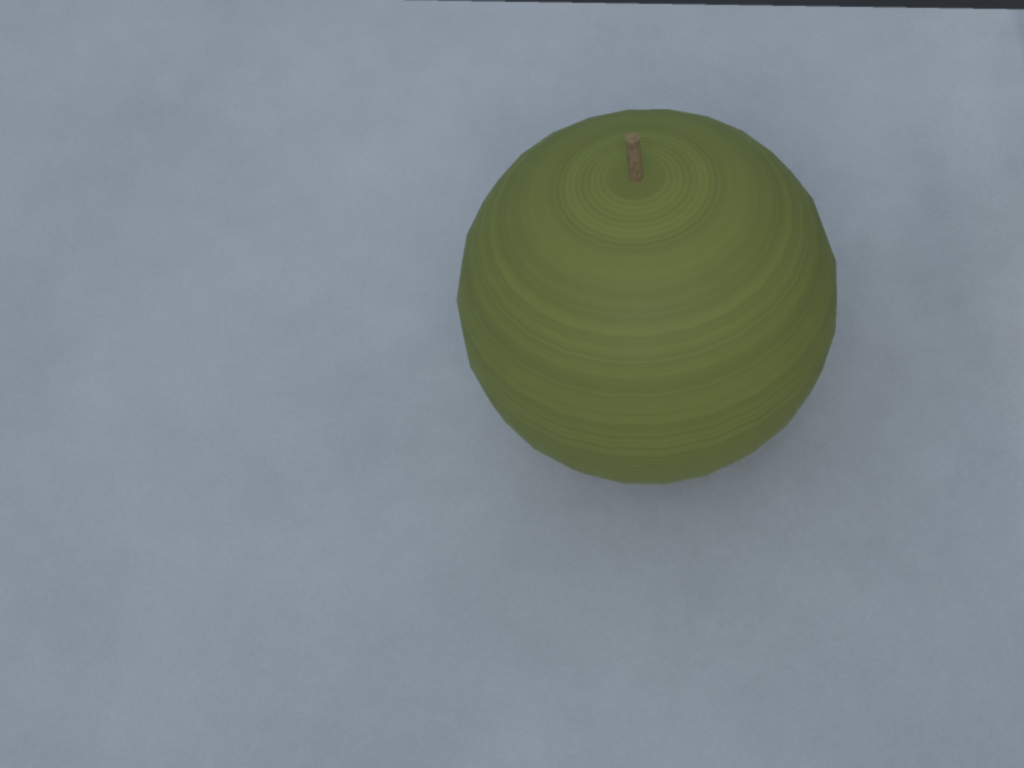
quick q: point <602, 106> under 70 centimeters from the cam? -> Yes
In this image, is point <253, 337> over 91 centimeters away from the camera? -> No
In this photo, does point <918, 490> lie less than 62 centimeters from the point the shot was taken from? -> Yes
